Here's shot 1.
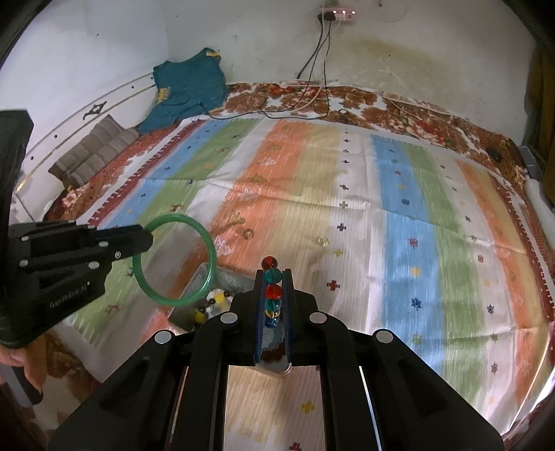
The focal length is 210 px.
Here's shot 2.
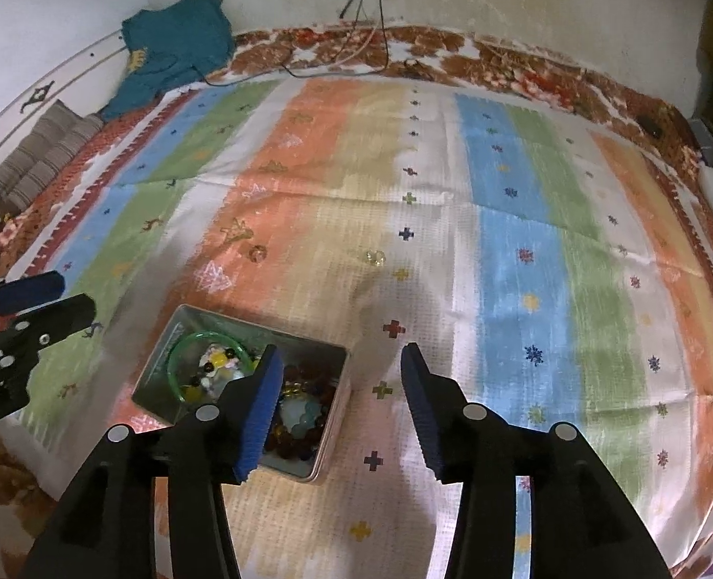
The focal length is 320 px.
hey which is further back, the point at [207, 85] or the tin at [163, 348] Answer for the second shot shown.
point at [207, 85]
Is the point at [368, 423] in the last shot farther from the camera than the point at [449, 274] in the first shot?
nope
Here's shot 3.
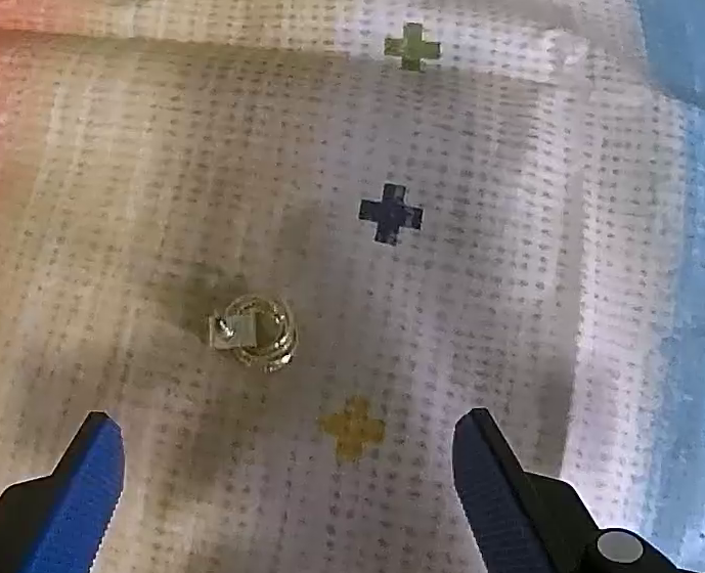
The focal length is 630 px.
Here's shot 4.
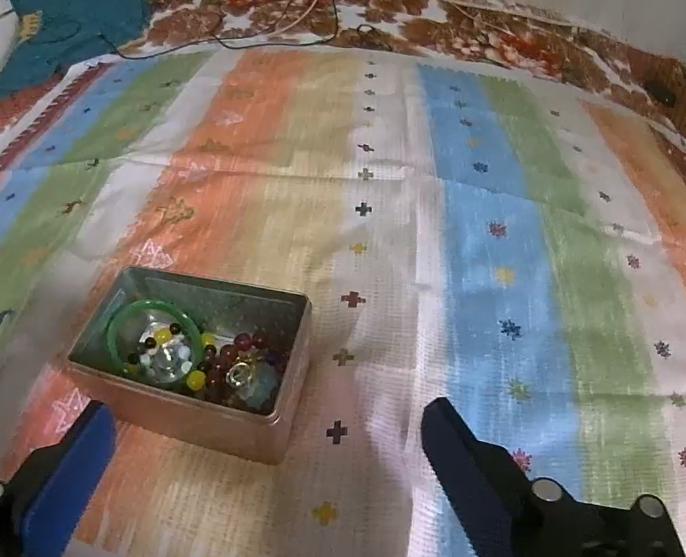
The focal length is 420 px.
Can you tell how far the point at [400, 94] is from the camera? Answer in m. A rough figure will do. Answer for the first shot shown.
0.74
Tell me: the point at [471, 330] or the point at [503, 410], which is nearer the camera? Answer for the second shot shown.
point at [503, 410]
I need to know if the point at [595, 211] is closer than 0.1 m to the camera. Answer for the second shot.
nope
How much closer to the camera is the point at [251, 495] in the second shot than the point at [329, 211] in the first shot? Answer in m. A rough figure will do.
0.20
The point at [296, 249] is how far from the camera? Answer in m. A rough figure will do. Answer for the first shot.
0.34
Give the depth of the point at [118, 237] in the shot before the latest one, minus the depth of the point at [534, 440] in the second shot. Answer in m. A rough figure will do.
0.09
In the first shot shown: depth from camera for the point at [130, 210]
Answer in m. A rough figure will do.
0.42
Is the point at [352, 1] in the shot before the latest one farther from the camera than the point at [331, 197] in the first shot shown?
nope
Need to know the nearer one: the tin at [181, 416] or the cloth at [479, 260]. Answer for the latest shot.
tin
